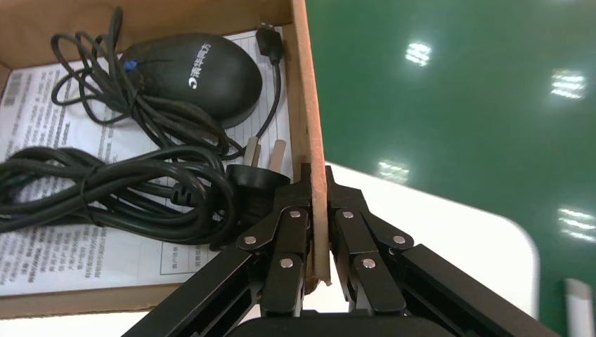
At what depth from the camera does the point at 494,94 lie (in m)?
0.395

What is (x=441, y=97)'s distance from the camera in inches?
15.68

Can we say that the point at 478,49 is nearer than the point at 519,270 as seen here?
No

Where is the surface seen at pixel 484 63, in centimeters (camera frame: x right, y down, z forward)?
(25.2, -14.8, 41.5)

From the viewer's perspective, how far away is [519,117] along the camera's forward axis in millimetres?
380

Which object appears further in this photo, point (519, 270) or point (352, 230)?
point (519, 270)

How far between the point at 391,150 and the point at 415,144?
3.0 centimetres

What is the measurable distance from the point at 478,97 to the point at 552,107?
0.089m

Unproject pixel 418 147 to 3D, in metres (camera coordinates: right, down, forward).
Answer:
(0.144, -0.029, 0.373)

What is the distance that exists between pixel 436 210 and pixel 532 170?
13.3cm

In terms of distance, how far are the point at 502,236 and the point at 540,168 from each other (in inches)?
4.18

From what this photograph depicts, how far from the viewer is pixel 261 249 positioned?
0.098 m

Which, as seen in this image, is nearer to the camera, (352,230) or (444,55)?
(352,230)

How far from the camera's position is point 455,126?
14.99 inches

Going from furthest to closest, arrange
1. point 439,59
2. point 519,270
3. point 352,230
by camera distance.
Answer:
point 439,59 → point 519,270 → point 352,230

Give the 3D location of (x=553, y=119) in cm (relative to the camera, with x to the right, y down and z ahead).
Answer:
(31.5, -6.6, 37.7)

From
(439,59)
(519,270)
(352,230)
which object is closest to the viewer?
(352,230)

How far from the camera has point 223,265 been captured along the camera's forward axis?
90mm

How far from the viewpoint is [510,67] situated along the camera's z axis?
40.9 centimetres

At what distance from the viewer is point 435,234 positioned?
320mm

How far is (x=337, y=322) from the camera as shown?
66 mm

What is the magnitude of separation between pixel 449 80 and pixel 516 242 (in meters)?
0.218

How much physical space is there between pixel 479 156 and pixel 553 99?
0.134m
